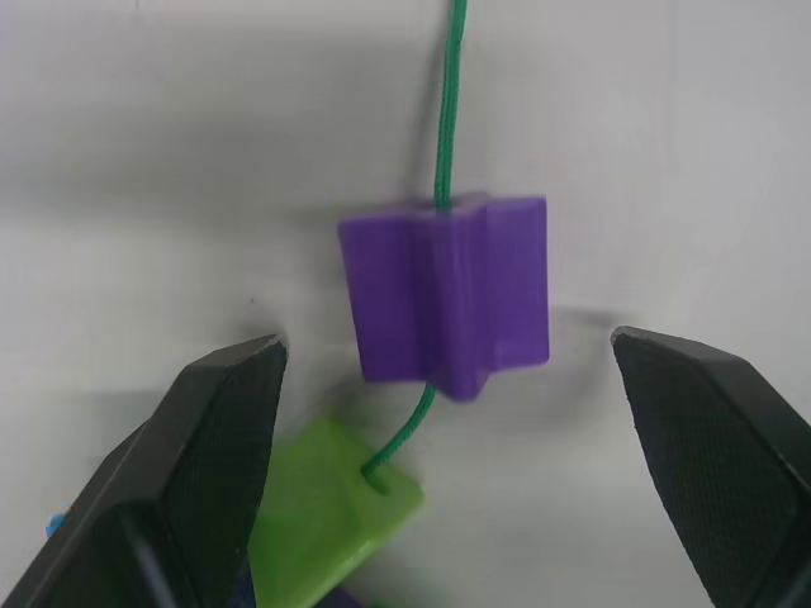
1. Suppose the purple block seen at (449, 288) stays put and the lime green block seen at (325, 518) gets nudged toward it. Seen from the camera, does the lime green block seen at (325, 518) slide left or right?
right
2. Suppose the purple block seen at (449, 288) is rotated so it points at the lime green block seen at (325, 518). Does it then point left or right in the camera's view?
left
